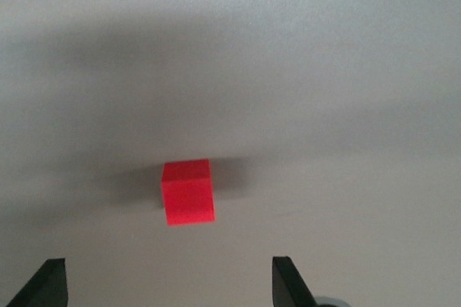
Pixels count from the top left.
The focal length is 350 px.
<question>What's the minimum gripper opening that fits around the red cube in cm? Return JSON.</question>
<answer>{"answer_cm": 3.6}</answer>
